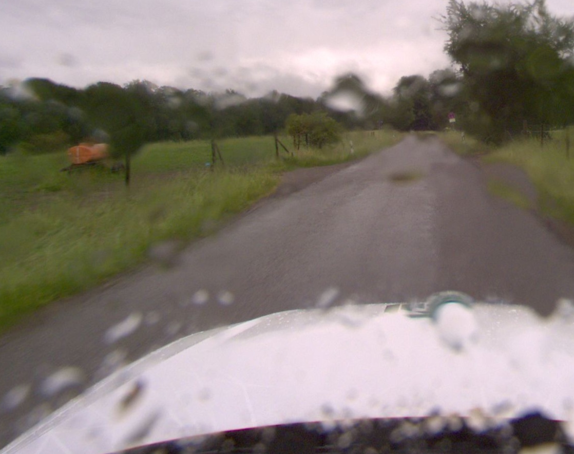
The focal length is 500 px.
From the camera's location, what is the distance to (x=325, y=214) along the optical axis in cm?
843

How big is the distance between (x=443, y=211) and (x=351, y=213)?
146 cm

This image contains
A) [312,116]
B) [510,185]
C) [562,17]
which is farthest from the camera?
[312,116]

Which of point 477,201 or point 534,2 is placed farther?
point 534,2

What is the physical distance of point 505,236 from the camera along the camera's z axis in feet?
19.8

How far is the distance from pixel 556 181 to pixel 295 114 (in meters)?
20.3

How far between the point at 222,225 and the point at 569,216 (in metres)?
5.60

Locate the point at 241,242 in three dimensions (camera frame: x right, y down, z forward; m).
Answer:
(-0.53, 0.17, 7.05)

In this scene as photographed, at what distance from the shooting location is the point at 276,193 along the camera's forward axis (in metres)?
12.3

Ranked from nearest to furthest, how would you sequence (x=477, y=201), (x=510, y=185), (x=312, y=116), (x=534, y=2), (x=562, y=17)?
(x=477, y=201) < (x=510, y=185) < (x=534, y=2) < (x=562, y=17) < (x=312, y=116)

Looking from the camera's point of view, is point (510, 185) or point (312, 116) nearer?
point (510, 185)

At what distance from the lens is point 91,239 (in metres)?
7.80

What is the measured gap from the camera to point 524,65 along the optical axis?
770 inches

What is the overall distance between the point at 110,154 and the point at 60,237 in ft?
52.1

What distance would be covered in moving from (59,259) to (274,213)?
3.44 metres

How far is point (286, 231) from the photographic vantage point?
747 centimetres

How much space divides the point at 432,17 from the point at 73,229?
70.2 ft

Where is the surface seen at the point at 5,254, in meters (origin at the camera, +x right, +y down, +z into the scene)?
(-3.27, 0.23, 7.38)

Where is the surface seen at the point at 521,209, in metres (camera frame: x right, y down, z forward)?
(3.73, -0.17, 7.52)

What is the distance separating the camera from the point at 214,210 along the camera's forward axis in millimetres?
9786

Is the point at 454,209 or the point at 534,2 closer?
the point at 454,209

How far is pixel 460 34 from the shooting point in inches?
815

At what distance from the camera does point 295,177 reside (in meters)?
17.4
